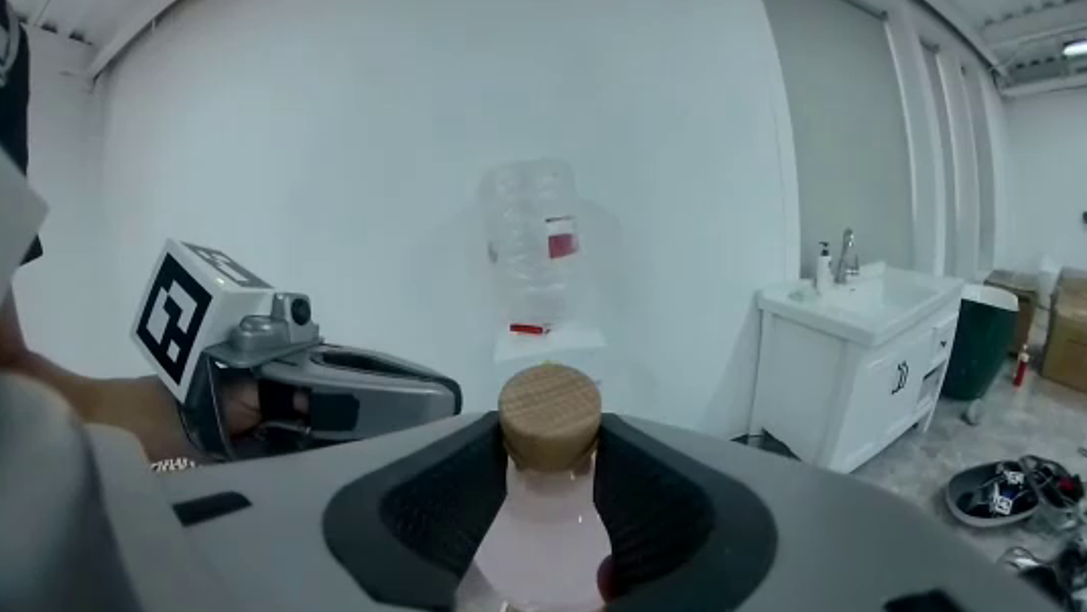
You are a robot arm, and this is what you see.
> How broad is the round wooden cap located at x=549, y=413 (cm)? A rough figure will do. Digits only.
3
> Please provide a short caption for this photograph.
A gripper holds a wooden-capped bottle while a second gripper device is visible to the left.
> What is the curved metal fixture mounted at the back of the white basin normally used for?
It is a faucet, normally used to dispense water into the basin.
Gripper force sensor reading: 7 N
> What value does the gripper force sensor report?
7 N
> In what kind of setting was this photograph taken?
An indoor room with white walls
